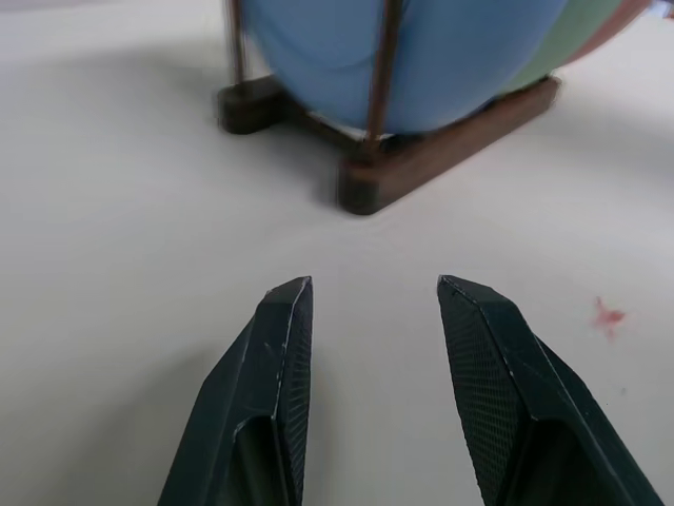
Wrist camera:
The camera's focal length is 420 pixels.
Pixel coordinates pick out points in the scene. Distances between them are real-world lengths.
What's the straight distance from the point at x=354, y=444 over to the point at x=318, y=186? Around 14.1 centimeters.
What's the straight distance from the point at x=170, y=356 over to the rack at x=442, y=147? Around 16.6 centimeters.
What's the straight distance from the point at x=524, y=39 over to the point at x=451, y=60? Around 2.8 centimeters.
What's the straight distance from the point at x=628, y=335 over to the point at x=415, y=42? Around 13.7 centimeters.
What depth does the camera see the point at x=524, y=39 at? Around 15.0 centimeters.
